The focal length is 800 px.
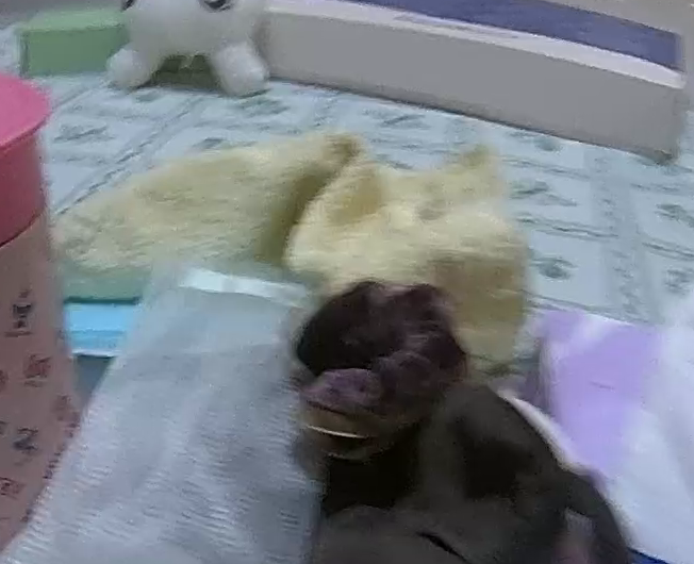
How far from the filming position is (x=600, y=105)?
548mm

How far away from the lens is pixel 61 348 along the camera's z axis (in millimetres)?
224

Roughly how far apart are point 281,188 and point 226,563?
0.175 meters

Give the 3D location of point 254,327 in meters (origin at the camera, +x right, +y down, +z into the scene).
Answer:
(-0.031, 0.015, 0.265)

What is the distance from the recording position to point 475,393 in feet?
0.656

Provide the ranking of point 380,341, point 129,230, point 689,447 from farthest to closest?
point 129,230 → point 380,341 → point 689,447

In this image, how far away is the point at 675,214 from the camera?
0.469m

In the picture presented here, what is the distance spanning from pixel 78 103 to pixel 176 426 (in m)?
0.413

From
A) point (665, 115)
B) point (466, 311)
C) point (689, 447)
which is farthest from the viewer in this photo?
point (665, 115)

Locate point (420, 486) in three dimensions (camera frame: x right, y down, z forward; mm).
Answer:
(21, 53, 206)

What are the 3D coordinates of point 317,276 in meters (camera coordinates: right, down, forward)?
(-0.011, -0.002, 0.303)

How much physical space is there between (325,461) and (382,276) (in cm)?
7.1

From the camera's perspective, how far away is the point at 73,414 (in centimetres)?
23.7

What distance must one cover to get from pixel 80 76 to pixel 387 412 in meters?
0.519

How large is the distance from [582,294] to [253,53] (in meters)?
0.339

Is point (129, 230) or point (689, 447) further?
point (129, 230)

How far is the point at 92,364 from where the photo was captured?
293 millimetres

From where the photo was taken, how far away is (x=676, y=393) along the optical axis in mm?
180

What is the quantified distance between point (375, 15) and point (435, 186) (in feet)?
0.912

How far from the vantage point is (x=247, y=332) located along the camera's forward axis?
0.865 ft

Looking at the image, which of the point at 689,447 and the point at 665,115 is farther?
the point at 665,115

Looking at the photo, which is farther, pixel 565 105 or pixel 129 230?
pixel 565 105

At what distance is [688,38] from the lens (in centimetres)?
96.9
